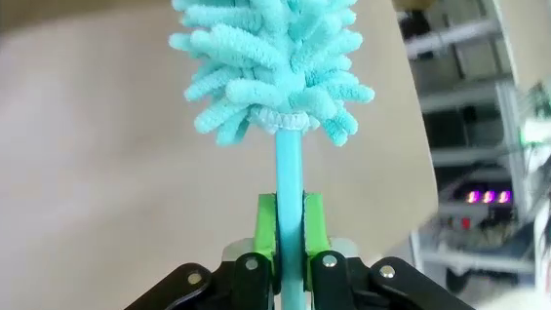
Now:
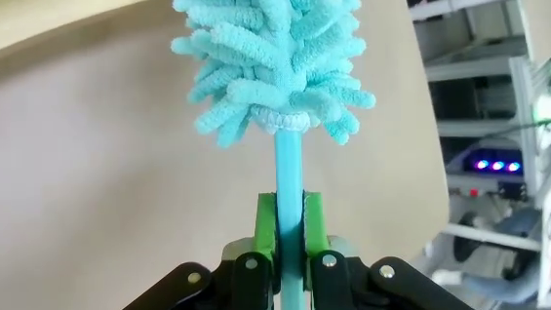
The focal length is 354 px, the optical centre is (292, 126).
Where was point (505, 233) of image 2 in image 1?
[498, 257]
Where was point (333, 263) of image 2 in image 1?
on the gripper
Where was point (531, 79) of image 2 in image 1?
[517, 104]
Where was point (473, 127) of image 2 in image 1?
[462, 154]
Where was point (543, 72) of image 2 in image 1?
[530, 99]
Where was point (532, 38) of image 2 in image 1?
[518, 63]
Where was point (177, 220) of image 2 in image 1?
[195, 160]
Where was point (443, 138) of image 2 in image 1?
[434, 168]
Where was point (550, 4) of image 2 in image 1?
[535, 35]
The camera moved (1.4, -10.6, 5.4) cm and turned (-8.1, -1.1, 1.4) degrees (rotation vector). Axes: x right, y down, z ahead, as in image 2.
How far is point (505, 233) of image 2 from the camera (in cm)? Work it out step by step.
In image 1: (498, 257)
Lens distortion: too large to triangulate
Depth ≈ 149.4 cm
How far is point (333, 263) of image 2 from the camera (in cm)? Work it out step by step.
In image 1: it moves with the camera, so can't triangulate
Depth ≈ 10.9 cm
